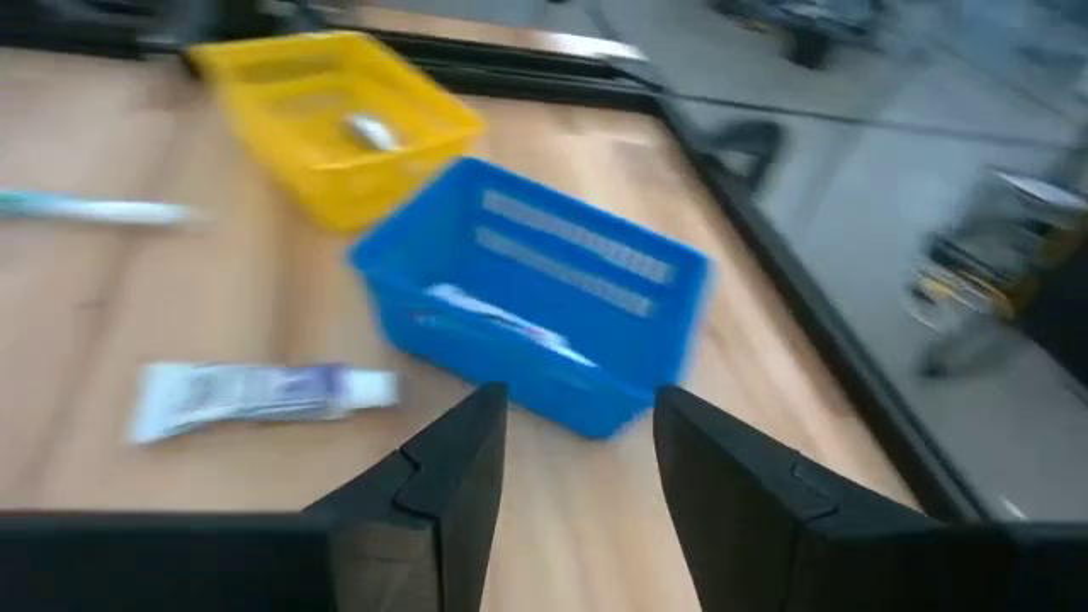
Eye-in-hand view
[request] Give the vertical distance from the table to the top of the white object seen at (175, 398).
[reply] about 2.0 centimetres
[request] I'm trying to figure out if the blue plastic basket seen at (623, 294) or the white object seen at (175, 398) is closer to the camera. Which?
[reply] the white object
